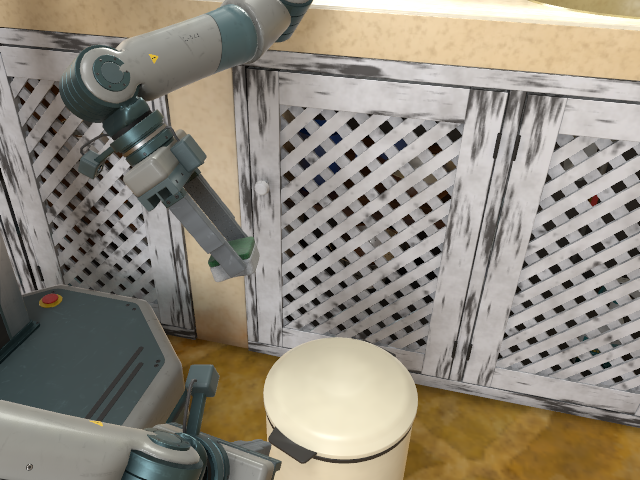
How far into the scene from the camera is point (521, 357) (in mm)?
1256

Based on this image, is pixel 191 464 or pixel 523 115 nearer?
pixel 191 464

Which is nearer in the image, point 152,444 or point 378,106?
point 152,444

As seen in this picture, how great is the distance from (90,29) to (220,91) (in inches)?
11.45

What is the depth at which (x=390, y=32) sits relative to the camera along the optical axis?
37.93 inches

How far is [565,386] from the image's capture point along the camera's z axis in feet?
4.144

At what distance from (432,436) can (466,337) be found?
0.783 feet

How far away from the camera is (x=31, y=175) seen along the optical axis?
52.30 inches

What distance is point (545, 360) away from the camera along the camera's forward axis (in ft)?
4.082

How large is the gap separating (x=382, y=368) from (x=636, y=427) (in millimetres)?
784

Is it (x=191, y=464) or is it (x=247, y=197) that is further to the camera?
(x=247, y=197)

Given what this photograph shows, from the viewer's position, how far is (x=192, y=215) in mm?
640

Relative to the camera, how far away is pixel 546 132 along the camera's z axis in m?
0.982

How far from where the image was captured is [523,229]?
108.8 centimetres

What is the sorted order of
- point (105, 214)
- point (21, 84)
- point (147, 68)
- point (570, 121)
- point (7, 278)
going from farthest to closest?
point (105, 214)
point (21, 84)
point (7, 278)
point (570, 121)
point (147, 68)

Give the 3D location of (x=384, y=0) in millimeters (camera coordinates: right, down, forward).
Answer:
(123, -456, 1033)

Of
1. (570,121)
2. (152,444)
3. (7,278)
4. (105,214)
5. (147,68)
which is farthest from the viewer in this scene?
(105,214)

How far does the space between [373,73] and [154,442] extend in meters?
0.780

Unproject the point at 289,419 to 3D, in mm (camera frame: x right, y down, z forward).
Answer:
(-46, 269, 811)

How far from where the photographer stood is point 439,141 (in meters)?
1.049

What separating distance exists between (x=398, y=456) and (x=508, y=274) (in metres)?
0.489

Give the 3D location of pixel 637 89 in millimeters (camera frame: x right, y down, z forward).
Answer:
(534, -253, 912)

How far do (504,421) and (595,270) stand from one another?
42.5 cm
